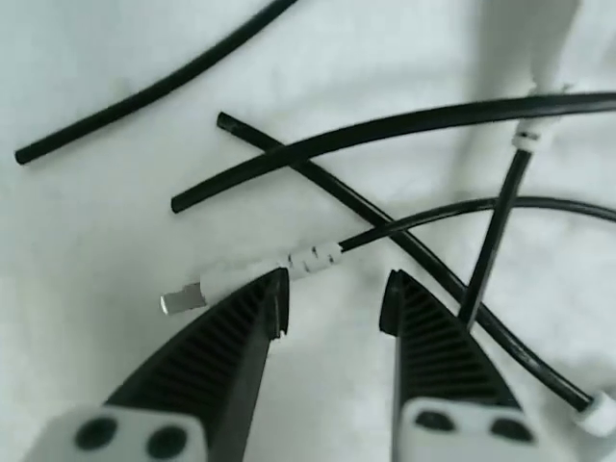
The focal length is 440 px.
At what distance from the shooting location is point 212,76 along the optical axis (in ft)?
0.467

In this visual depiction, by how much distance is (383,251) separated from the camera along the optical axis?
14.6 centimetres

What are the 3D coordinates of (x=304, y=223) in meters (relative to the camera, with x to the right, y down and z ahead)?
(0.001, 0.000, 0.148)

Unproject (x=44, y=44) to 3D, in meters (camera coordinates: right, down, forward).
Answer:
(-0.088, -0.061, 0.149)

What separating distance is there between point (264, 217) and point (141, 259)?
51 mm

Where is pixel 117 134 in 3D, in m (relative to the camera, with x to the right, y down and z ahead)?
(-0.064, -0.031, 0.153)

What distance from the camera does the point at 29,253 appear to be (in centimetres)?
17.1

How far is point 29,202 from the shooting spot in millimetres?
166

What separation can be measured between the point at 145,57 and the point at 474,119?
0.342 feet

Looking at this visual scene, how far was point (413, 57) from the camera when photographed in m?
0.133

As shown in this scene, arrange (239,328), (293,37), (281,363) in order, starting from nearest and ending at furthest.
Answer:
(239,328), (293,37), (281,363)

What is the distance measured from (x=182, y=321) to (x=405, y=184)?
0.097 meters

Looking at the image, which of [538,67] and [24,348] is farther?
[24,348]

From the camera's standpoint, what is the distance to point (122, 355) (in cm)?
17.3

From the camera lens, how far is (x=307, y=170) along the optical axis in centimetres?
14.2

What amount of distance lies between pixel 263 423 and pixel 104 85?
0.442ft

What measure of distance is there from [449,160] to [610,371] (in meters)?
0.089

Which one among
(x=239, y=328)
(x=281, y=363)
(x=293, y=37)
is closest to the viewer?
(x=239, y=328)

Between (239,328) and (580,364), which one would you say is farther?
(580,364)

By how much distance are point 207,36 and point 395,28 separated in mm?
58

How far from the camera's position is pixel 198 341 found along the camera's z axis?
0.332ft

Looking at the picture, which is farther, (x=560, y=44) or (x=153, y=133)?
(x=153, y=133)

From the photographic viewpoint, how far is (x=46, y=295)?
0.572 feet
